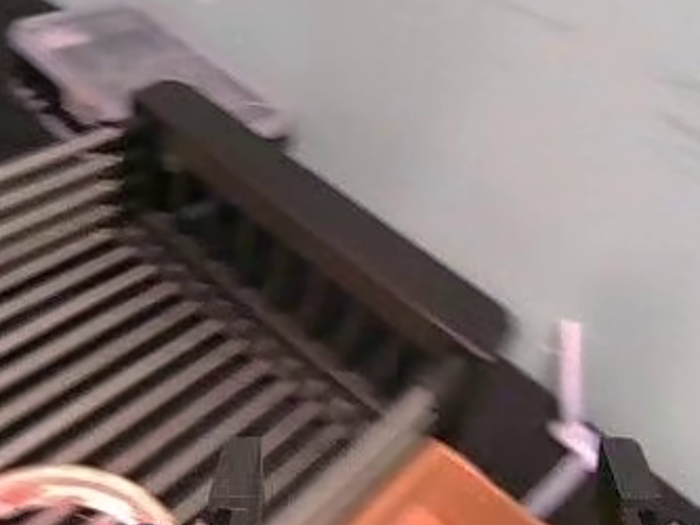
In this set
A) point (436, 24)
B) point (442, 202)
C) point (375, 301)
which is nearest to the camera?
point (375, 301)

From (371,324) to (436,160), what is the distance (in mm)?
111

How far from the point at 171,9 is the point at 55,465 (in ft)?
0.994

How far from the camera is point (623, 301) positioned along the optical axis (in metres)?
0.380

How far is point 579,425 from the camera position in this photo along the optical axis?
1.331ft

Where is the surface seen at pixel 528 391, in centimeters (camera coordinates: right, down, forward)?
(9.2, 6.6, 42.4)

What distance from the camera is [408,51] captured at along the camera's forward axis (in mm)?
405

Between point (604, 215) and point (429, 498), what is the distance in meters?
0.147

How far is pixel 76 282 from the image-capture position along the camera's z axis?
0.398 m

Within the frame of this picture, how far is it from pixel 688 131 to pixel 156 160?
0.244m

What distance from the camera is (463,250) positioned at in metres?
0.434

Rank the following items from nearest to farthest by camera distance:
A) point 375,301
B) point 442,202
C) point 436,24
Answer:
point 375,301, point 436,24, point 442,202

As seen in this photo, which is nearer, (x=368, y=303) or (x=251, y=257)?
(x=368, y=303)

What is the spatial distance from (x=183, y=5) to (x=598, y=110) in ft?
0.915

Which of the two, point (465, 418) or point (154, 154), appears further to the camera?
point (154, 154)

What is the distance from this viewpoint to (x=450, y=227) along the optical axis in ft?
1.421

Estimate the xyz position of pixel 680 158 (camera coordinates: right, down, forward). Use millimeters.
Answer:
(137, -43, 333)

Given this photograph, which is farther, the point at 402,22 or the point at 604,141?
the point at 402,22

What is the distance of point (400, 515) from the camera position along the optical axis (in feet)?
1.149

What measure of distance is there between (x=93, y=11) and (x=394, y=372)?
30.3cm

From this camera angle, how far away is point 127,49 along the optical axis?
48.1 centimetres

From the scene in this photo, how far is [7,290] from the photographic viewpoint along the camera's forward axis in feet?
1.273

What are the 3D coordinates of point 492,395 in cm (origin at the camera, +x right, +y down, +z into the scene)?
(7.2, 6.7, 41.7)
